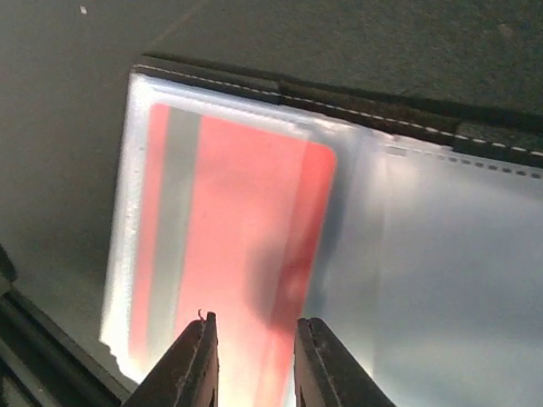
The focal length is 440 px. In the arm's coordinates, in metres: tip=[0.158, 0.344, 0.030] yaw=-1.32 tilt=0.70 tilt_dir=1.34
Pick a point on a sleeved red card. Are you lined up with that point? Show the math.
Sleeved red card: pixel (238, 245)
Where the gripper would land, going straight down: (283, 324)
Offset right in the picture: about -0.012 m
Offset up in the picture: about 0.018 m
Picture right, in the arm's axes = (cos(yaw), sin(yaw)) = (cos(-1.32), sin(-1.32)) = (0.248, -0.969)
Picture up, in the arm's axes = (-sin(yaw), cos(yaw)) = (0.969, 0.248)
Move = offset right * picture right + offset up * picture up = -0.012 * (0.248, -0.969) + 0.018 * (0.969, 0.248) = (0.014, 0.016) m
Goal = tip + move = (0.158, 0.344) + (0.014, 0.016) = (0.172, 0.360) m
Length of the move = sqrt(0.014^2 + 0.016^2) = 0.021 m
Lined up (within 0.02 m)? 0.021 >= 0.02, so no
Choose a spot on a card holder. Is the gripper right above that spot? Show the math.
Card holder: pixel (493, 290)
Where the gripper would land, going straight down: (283, 324)
Offset right in the picture: about 0.044 m
Offset up in the picture: about 0.018 m
Picture right, in the arm's axes = (cos(yaw), sin(yaw)) = (cos(-1.32), sin(-1.32)) = (0.248, -0.969)
Picture up, in the arm's axes = (-sin(yaw), cos(yaw)) = (0.969, 0.248)
Move = offset right * picture right + offset up * picture up = 0.044 * (0.248, -0.969) + 0.018 * (0.969, 0.248) = (0.028, -0.038) m
Goal = tip + move = (0.158, 0.344) + (0.028, -0.038) = (0.186, 0.306) m
Length of the move = sqrt(0.028^2 + (-0.038)^2) = 0.047 m
Lined up (within 0.02 m)? 0.047 >= 0.02, so no
